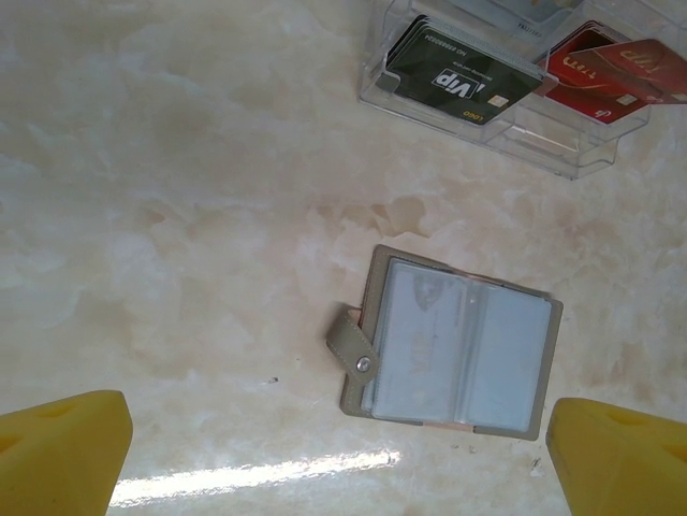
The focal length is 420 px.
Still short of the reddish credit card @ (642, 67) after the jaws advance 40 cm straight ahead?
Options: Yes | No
No
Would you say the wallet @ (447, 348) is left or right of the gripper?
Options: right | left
right
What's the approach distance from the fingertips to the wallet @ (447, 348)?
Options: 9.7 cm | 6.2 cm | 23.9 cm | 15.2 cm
15.2 cm
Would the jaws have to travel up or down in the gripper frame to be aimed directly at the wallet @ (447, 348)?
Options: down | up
down
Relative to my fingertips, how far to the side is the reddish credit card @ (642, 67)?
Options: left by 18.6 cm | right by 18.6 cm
right by 18.6 cm
